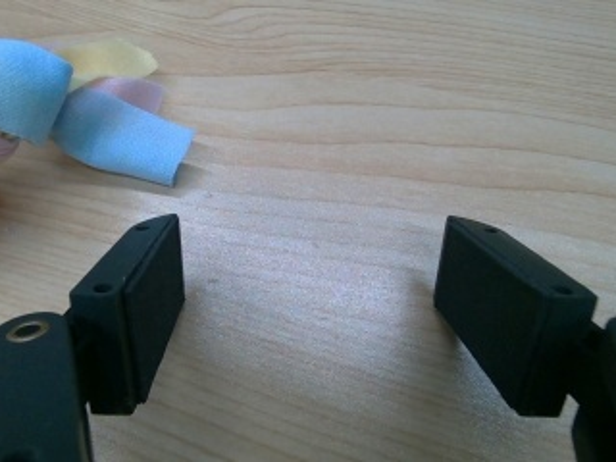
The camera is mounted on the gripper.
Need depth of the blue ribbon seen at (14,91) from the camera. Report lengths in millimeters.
about 86 millimeters
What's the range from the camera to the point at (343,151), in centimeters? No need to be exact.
about 13 centimeters
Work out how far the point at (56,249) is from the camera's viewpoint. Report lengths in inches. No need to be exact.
about 4 inches
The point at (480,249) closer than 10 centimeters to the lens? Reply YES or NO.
YES
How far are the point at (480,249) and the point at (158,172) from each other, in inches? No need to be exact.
about 3 inches
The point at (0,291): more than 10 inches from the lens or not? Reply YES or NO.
NO
